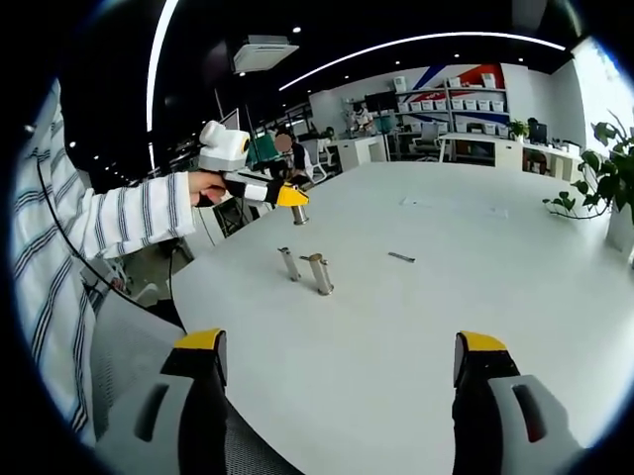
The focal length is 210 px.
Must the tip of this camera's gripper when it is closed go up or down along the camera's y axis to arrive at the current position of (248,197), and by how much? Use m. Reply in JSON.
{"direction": "up", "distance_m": 0.124}

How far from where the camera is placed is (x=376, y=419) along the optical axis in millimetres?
143

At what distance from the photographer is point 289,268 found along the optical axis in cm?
35.2

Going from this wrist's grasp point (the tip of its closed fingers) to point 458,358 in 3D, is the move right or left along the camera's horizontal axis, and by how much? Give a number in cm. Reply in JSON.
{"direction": "right", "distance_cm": 6.0}

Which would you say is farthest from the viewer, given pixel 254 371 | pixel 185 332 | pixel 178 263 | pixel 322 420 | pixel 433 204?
pixel 178 263

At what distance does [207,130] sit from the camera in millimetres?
226

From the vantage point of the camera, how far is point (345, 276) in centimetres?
34.6

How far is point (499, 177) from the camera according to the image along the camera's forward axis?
0.613 metres

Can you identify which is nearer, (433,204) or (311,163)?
(433,204)

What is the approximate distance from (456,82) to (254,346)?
5687 millimetres

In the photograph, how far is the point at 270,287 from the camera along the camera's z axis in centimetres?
36.2

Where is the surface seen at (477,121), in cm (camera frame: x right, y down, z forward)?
(338.8, -278.7, 333.0)

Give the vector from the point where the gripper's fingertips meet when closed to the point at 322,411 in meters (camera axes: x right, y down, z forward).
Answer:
(-0.013, 0.110, 0.036)

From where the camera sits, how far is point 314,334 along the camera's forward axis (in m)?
0.254

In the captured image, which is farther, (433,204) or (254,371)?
(433,204)

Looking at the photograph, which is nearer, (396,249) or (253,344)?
(253,344)

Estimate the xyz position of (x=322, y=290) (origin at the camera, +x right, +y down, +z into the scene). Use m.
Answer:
(-0.013, 0.075, 0.316)

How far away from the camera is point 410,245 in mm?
379

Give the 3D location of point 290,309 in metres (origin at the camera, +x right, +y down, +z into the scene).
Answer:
(-0.061, 0.103, 0.305)

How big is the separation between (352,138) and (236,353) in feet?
16.322

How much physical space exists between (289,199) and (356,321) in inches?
7.66

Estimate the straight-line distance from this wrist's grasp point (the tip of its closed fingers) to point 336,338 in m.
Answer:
0.132

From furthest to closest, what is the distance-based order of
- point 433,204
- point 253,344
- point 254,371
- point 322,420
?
point 433,204 → point 253,344 → point 254,371 → point 322,420

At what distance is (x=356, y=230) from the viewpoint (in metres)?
0.481

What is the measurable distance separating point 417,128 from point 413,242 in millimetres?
5419

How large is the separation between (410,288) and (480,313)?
0.113 meters

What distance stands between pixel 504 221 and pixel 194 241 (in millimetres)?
2311
